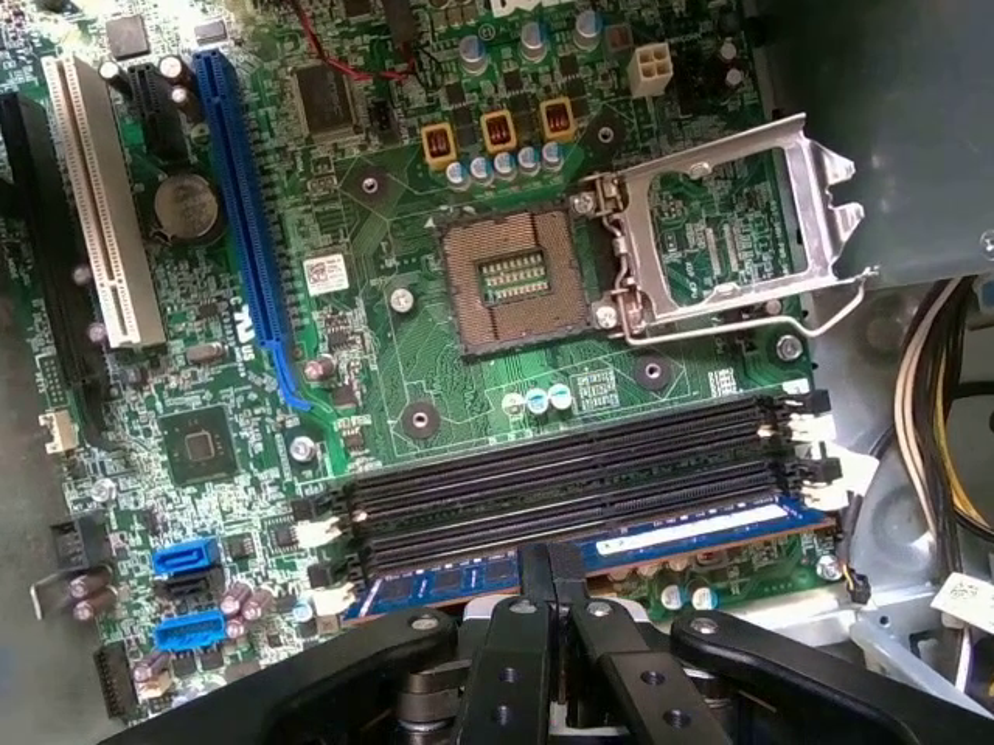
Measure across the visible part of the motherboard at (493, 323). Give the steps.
Physical size ~ 24.3 cm
Edges: (35, 363), (795, 297)
Size in the image = sqrt((795 - 35)**2 + (363 - 297)**2) = 763 px
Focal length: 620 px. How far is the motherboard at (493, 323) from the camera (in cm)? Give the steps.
Distance from the camera = focal length * physical size / size in the image = 620 * 24.3 / 763 = 19.7 cm
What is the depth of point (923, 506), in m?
0.201
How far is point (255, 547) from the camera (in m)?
0.198
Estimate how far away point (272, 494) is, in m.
0.197
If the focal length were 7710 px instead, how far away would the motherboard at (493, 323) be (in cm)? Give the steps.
Distance from the camera = focal length * physical size / size in the image = 7710 * 24.3 / 763 = 245.5 cm
